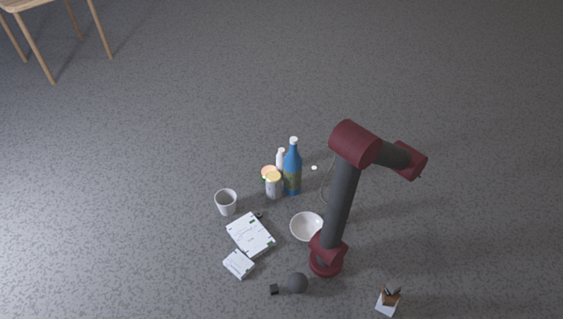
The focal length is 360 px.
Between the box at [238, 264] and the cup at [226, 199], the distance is 0.30 m.
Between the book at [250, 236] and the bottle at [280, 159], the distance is 0.37 m.
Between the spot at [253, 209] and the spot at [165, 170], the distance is 0.47 m.
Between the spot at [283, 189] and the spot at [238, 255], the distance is 0.37 m.
